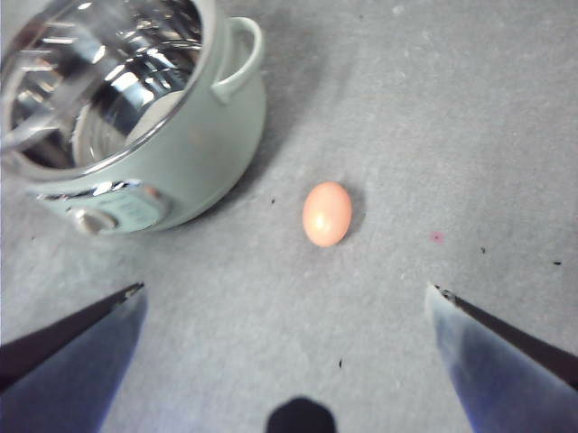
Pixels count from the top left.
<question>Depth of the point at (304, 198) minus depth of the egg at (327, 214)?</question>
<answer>5.2 cm</answer>
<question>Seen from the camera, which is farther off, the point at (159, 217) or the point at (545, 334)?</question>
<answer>the point at (159, 217)</answer>
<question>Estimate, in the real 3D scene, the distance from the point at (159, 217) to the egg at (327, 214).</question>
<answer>14.9 cm</answer>
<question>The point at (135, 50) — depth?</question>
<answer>41.1 cm</answer>
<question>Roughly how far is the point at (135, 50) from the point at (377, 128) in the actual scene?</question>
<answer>25.5 cm</answer>
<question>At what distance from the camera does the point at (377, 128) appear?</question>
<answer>40.0 cm</answer>
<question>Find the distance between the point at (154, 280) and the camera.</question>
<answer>41.0 cm</answer>
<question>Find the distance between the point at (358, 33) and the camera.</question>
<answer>45.0 cm</answer>
